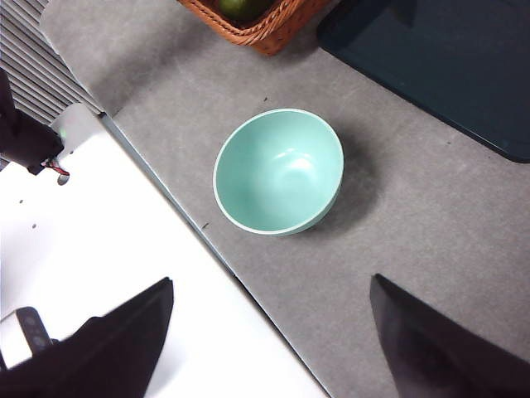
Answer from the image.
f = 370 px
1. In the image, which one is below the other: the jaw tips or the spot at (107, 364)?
The spot at (107, 364) appears below the jaw tips in the image.
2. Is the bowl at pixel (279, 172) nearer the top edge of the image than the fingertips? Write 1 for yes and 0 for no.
1.
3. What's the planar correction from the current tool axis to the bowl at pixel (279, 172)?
It's 0.8 centimeters right and 4.1 centimeters down in the gripper's frame.
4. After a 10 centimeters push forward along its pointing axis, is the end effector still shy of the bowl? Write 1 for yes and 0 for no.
1
